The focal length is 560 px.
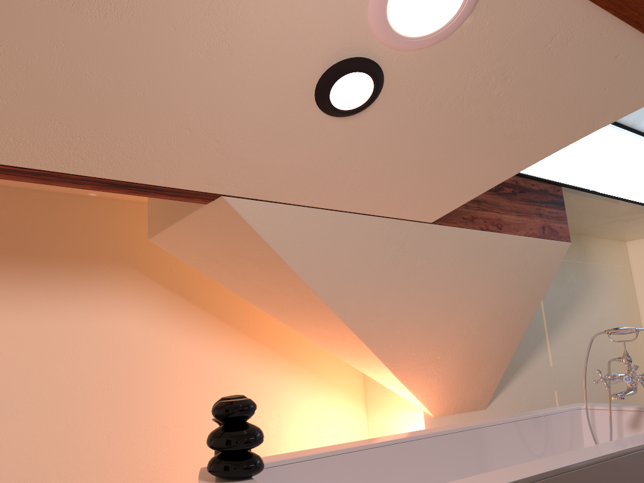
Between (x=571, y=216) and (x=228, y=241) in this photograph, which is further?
(x=571, y=216)

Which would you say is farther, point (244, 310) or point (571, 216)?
point (571, 216)

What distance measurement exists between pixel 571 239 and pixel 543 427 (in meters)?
2.78

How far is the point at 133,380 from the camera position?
301 centimetres

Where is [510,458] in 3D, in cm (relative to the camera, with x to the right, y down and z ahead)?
(80, 82, 236)

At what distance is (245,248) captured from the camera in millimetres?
2321

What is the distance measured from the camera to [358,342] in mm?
2816

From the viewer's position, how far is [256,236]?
219cm

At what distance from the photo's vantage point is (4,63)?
4.59 feet

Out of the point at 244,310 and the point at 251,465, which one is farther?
the point at 244,310

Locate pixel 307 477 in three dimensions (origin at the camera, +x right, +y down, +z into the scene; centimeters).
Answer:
(-5, 68, 177)

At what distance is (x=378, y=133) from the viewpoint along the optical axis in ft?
6.74

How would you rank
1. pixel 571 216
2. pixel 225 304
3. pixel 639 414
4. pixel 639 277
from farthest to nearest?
pixel 639 277 > pixel 571 216 > pixel 225 304 > pixel 639 414

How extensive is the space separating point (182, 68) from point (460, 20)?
88 centimetres

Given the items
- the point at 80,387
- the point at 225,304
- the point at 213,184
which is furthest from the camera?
the point at 225,304

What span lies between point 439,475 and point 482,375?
156cm

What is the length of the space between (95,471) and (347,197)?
1914 millimetres

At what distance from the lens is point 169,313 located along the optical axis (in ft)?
10.5

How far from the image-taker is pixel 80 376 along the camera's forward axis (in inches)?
113

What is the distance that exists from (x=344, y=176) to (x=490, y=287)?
1369mm

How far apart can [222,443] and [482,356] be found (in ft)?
7.68

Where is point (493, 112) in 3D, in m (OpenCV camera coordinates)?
(0.67, -0.59, 2.18)

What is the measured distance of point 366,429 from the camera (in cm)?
387
